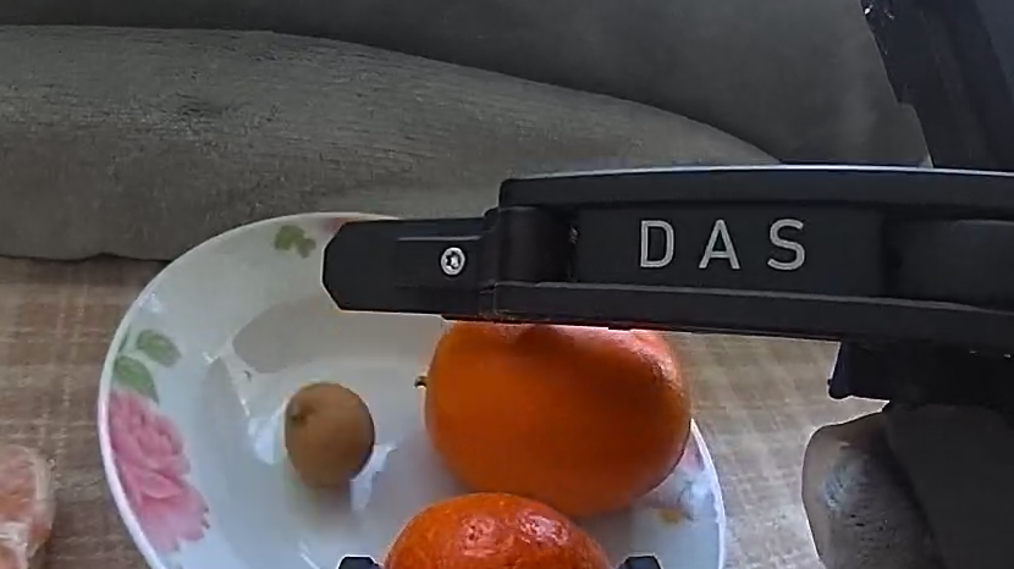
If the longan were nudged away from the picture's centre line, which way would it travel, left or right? Left.
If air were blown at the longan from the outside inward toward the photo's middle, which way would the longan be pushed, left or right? Right.
